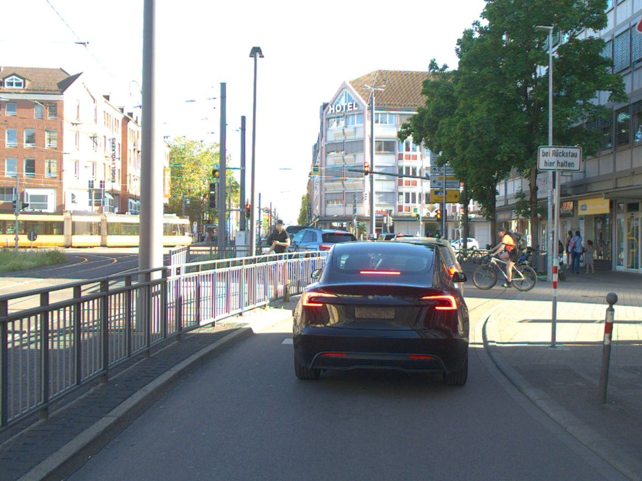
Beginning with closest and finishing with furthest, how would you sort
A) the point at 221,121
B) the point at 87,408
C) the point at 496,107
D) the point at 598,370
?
1. the point at 87,408
2. the point at 598,370
3. the point at 221,121
4. the point at 496,107

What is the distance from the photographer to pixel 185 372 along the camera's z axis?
26.2ft

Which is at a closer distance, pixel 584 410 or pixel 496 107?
pixel 584 410

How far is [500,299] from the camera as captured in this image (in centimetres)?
1806

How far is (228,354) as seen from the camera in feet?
31.6

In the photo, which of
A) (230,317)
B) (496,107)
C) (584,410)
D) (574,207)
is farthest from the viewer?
(574,207)

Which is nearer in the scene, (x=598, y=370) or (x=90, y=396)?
(x=90, y=396)

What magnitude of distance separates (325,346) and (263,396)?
739mm

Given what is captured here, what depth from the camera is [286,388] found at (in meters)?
7.66

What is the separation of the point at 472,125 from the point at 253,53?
55.2 feet

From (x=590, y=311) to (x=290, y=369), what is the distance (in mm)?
8965

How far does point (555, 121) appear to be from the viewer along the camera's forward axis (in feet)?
90.9

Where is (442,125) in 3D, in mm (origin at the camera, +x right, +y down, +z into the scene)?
(5557, -5044, 35207)

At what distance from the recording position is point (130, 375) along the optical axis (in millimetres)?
7500

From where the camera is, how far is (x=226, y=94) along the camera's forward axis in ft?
89.5

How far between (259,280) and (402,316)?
257 inches

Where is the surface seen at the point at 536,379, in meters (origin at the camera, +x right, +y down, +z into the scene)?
(2.29, 1.41, 8.12)

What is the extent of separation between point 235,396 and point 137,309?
5.35 feet

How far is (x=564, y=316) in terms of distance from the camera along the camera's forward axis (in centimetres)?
1460

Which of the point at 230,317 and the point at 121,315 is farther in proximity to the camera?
the point at 230,317

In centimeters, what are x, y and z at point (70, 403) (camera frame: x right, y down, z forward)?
(-204, 127, 633)

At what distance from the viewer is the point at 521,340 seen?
36.3 feet

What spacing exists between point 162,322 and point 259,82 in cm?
620
